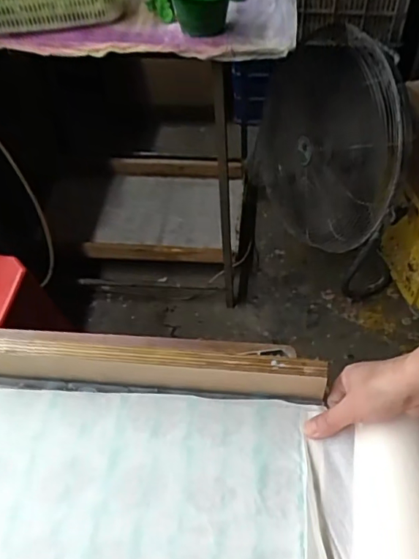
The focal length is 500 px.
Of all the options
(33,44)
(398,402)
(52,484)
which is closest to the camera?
(398,402)

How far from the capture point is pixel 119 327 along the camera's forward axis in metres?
1.492

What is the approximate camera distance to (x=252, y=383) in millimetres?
430

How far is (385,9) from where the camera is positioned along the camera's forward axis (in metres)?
1.782

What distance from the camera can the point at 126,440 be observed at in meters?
0.427

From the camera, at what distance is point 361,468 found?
0.370 metres

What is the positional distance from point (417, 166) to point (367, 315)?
0.417 m

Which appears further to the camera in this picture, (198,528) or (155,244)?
(155,244)

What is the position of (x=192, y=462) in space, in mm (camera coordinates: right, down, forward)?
(-14, 155, 411)

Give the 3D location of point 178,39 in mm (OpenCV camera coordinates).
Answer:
(-48, -400, 936)

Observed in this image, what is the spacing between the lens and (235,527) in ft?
1.216

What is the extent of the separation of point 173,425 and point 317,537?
6.06 inches

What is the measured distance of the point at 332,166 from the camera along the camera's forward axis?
1.425 metres

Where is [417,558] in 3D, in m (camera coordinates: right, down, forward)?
(0.145, 0.195, 0.318)

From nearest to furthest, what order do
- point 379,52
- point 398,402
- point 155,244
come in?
point 398,402
point 379,52
point 155,244

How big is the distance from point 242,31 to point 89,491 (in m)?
0.869

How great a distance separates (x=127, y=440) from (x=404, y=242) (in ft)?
3.849

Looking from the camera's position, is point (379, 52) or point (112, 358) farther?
point (379, 52)

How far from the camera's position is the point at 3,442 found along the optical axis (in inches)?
17.21

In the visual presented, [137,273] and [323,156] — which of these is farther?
[137,273]

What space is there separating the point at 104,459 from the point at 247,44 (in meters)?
0.760

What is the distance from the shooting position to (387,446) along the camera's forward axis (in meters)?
0.374

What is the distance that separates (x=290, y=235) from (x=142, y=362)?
124.7cm
